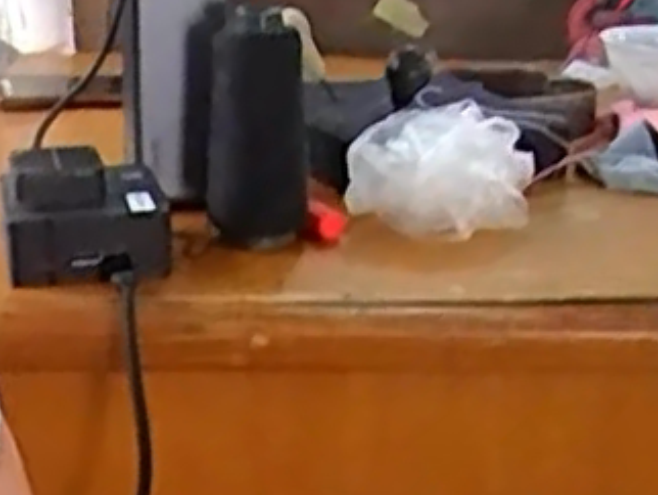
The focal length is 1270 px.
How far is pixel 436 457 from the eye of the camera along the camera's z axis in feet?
1.921

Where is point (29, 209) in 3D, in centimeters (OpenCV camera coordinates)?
(-13.1, -1.7, 56.5)

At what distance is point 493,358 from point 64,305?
19.2cm

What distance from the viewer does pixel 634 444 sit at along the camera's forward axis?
0.581 meters

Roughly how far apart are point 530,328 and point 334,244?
0.117 meters

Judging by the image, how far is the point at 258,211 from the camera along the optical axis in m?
0.611

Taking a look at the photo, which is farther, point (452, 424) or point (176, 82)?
point (176, 82)

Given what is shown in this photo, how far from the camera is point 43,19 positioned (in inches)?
44.46

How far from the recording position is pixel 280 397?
0.565 metres

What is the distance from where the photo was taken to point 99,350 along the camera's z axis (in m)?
0.568

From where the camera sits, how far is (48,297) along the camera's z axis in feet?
1.861

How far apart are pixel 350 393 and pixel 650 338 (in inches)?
5.34

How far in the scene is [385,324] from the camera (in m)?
0.564

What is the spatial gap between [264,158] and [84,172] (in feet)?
0.278

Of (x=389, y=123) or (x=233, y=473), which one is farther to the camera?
(x=389, y=123)

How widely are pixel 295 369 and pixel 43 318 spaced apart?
114mm

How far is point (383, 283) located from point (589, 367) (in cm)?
10.1

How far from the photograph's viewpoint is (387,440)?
0.580 meters

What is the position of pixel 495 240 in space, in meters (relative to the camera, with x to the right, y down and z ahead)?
(0.084, -0.004, 0.637)

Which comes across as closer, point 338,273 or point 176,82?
point 338,273

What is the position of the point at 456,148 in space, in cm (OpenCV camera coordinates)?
(6.4, -5.0, 63.9)
